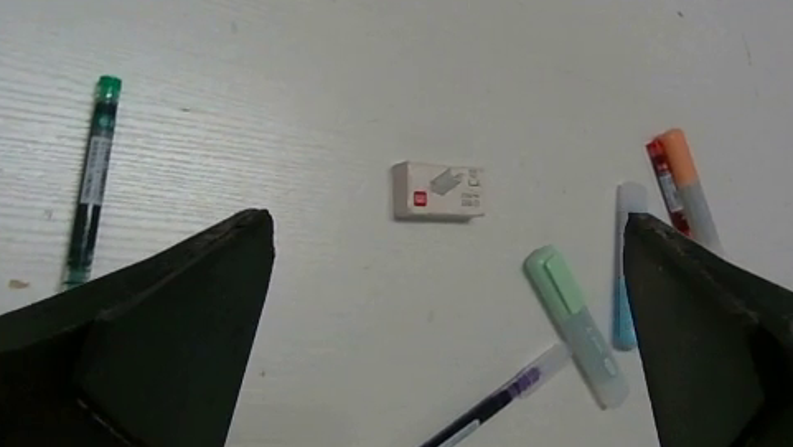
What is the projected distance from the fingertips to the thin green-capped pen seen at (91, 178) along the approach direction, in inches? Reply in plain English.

Along the gripper's pointing direction, the thin green-capped pen seen at (91, 178) lies ahead of the fingertips by 3.3 inches.

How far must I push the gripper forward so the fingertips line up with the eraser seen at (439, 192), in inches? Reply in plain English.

Ignoring sideways offset, the eraser seen at (439, 192) is ahead of the fingertips along the tool axis by 5.4 inches.

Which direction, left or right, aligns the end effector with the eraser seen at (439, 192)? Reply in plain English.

In this image, the eraser seen at (439, 192) sits on the gripper's left.

